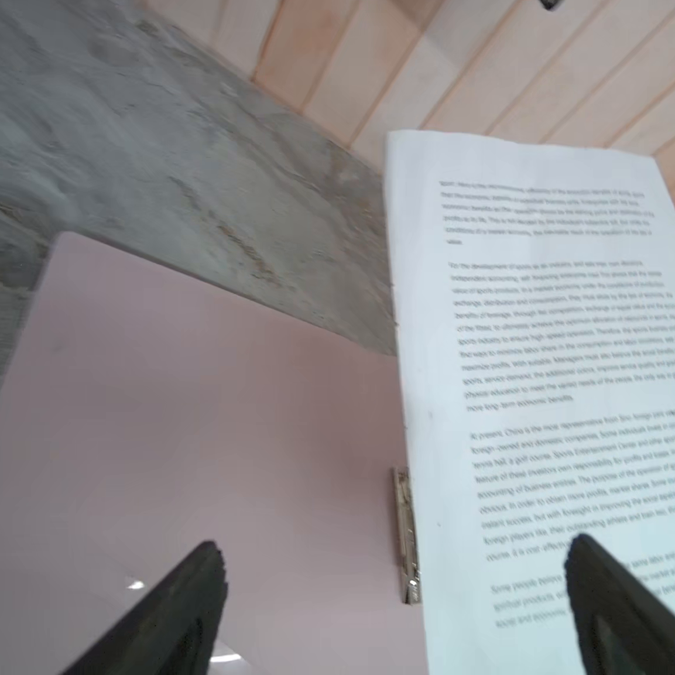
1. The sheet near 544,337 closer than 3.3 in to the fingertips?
No.
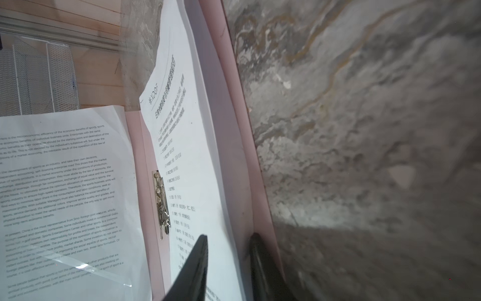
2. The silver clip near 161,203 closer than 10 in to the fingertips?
Yes.
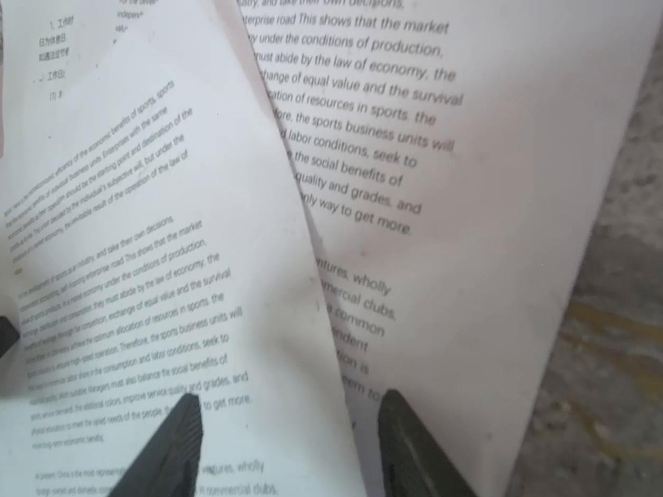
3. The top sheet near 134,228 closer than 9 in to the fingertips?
Yes.
